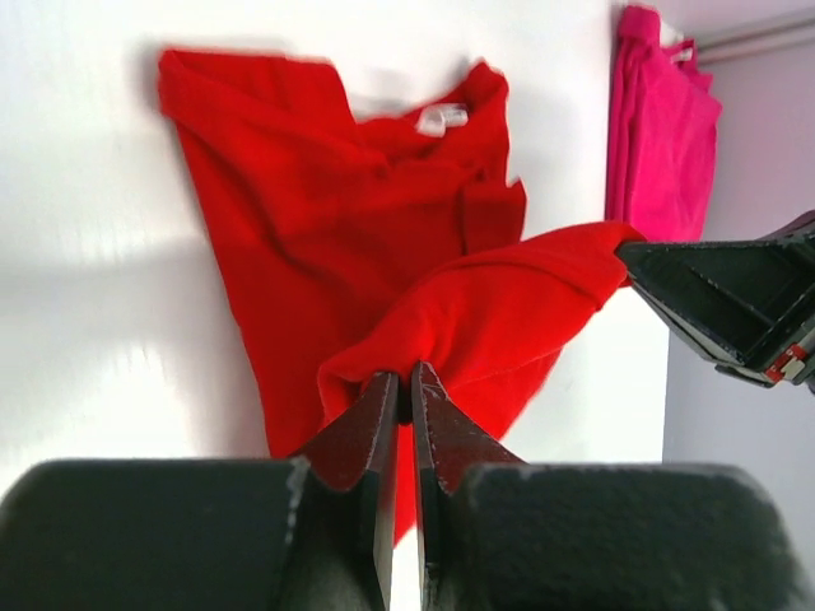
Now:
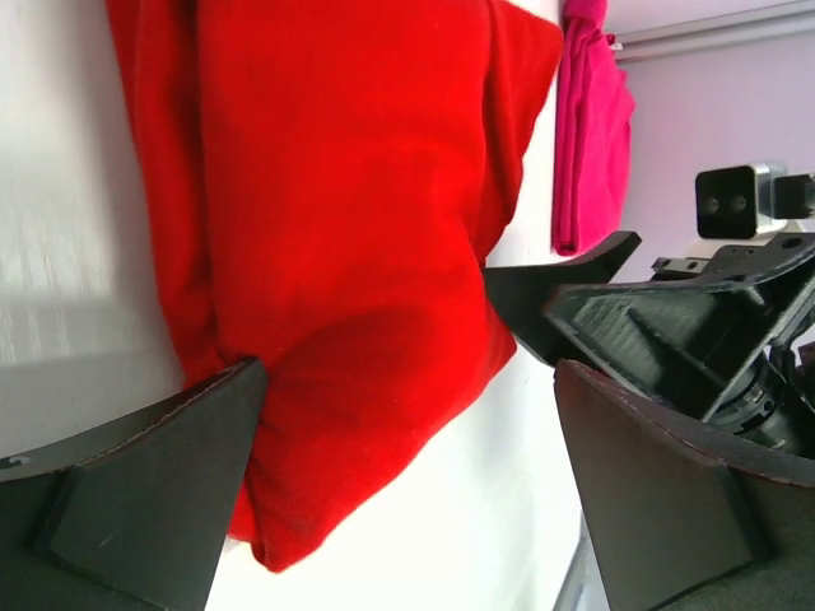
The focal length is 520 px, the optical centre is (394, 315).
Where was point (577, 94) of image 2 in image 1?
[630, 110]
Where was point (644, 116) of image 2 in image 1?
[732, 120]
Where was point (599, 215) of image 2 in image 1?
[662, 227]
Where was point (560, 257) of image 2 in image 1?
hidden
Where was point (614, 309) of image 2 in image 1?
moved
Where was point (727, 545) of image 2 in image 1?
on the gripper
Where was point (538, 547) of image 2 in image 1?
hidden
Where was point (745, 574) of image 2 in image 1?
on the gripper
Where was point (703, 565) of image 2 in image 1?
on the gripper
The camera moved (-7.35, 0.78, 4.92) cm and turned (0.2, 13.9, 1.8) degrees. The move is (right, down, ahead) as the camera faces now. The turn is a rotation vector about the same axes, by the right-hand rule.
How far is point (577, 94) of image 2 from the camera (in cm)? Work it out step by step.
In image 1: (630, 110)
Lens distortion: small
With the camera's turn undone = (630, 110) rotated by (-0.2, -13.9, -1.8) degrees = (484, 122)
Disparity in x = 484 - 577 = -93 px
Pixels from centre = 484 - 394 = 90 px
Depth = (focal length * move right - pixels from centre * move ahead) / disparity = (520 * (-7.35) - 90 * 4.92) / (-93) = (-3822 - 442.8) / (-93) = -4264.8 / (-93) = 45.9 cm
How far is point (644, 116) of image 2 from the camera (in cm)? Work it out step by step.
In image 1: (732, 120)
Lens distortion: too large to triangulate
Estimated depth ~ 63.2 cm
